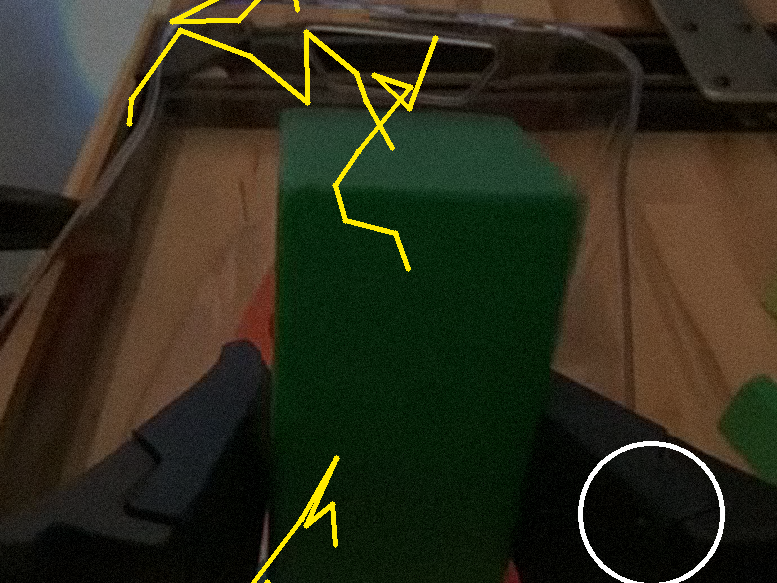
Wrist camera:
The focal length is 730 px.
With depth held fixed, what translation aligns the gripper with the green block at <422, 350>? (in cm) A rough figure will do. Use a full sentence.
Centering the claw on the green block at <422, 350> means moving it 0 centimeters right and 2 centimeters up.
